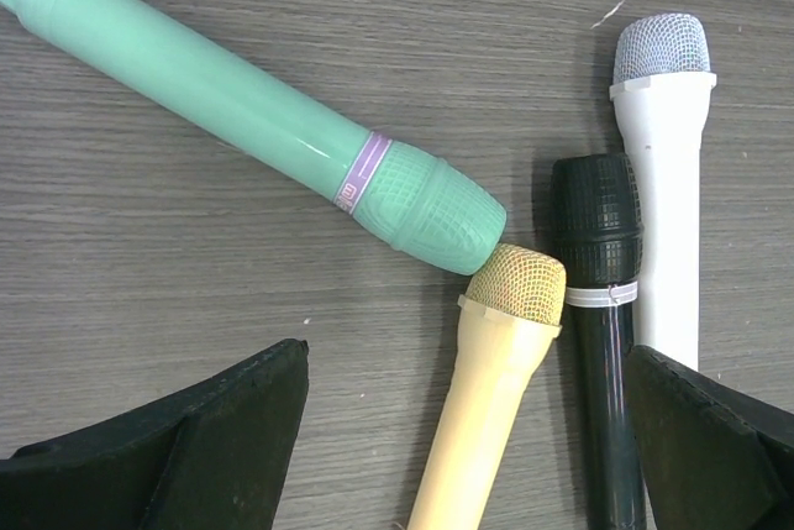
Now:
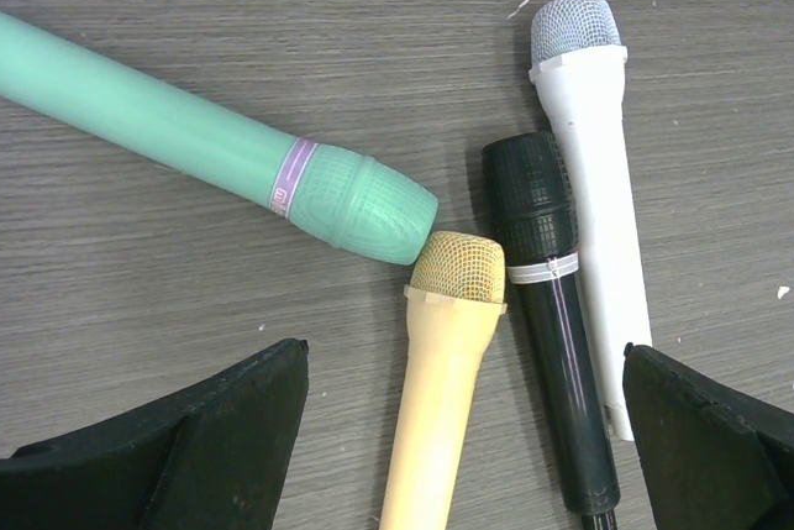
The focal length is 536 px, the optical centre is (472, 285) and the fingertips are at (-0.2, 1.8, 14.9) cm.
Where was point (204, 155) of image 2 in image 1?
[274, 140]
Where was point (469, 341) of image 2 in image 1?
[522, 360]
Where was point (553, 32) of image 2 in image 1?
[644, 51]
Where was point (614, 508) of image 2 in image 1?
out of view
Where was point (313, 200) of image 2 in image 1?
[383, 201]
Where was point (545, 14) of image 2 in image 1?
[637, 30]
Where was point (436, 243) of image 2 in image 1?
[501, 258]
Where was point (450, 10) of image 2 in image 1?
[535, 12]
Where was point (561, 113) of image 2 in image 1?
[639, 135]
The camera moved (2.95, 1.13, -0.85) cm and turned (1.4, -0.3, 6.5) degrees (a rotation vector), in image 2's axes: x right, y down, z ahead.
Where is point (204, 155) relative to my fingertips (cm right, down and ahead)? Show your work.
Match in image 1: (274, 140)
Lens distortion: small
With the camera's turn undone = (274, 140) rotated by (-1.4, 0.3, -6.5) degrees = (264, 177)
Shift in x = 264 - 204 = 60 px
Pixels from centre = 264 - 472 = -208 px
Depth = (focal length * move right - pixels from centre * move ahead) / shift = (536 * 2.95 - (-208) * (-0.85)) / 60 = (1581.2 - 176.8) / 60 = 1404.4 / 60 = 23.4 cm
Right of the camera: about -11.9 cm
Down from the camera: about -5.7 cm
Offset = (right, down, depth) - fingertips = (-11.9, -5.7, 23.4) - (-0.2, 1.8, 14.9) = (-11.7, -7.5, 8.5) cm
Is that point where the fingertips would close? no
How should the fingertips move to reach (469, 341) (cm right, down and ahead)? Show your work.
Match in image 1: (522, 360)
Lens distortion: small
With the camera's turn undone = (522, 360) rotated by (-1.4, 0.3, -6.5) degrees = (534, 367)
Shift in x = 534 - 469 = 65 px
Pixels from centre = 534 - 472 = 62 px
Depth = (focal length * move right - pixels from centre * move ahead) / shift = (536 * 2.95 - 62 * (-0.85)) / 65 = (1581.2 - (-52.7)) / 65 = 1633.9 / 65 = 25.1 cm
Right of the camera = (x - centre x) * depth / focal length = (469 - 472) * 25.1 / 536 = -0.1 cm
Down from the camera = (y - centre y) * depth / focal length = (341 - 285) * 25.1 / 536 = 2.6 cm
Offset = (right, down, depth) - fingertips = (-0.1, 2.6, 25.1) - (-0.2, 1.8, 14.9) = (0.1, 0.8, 10.2) cm
Is that point where the fingertips would close? no
